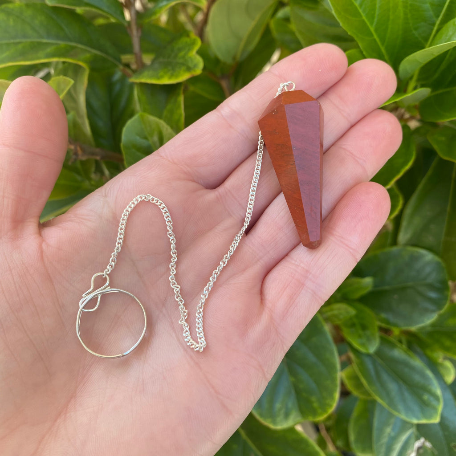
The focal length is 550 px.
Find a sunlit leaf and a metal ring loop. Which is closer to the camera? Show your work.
Sunlit leaf: pixel (400, 381), depth: about 21.2 cm
Metal ring loop: pixel (99, 296), depth: about 17.9 cm
Depths: 17.9 < 21.2
Answer: metal ring loop
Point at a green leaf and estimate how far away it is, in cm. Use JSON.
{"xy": [303, 380], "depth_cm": 19.8}
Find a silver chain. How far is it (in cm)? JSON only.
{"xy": [173, 252], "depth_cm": 18.9}
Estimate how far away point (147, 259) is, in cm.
18.7
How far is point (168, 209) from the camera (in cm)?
19.1
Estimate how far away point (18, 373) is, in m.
0.164
